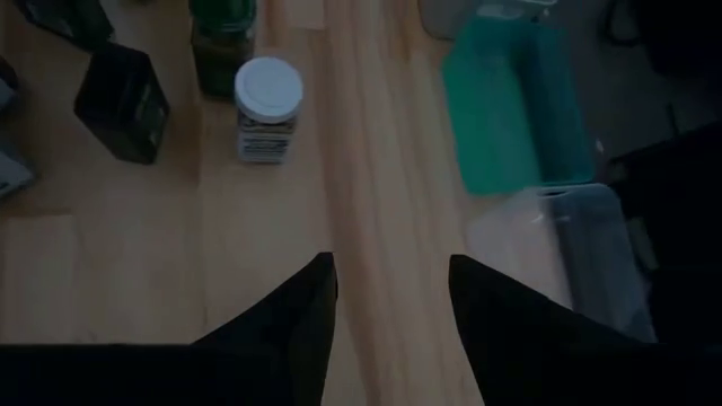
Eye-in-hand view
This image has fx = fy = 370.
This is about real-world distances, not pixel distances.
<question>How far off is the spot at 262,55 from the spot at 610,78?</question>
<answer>2093 millimetres</answer>
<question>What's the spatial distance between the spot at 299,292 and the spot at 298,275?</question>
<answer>11 millimetres</answer>
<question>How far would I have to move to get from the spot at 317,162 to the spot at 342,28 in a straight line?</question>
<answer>160 millimetres</answer>
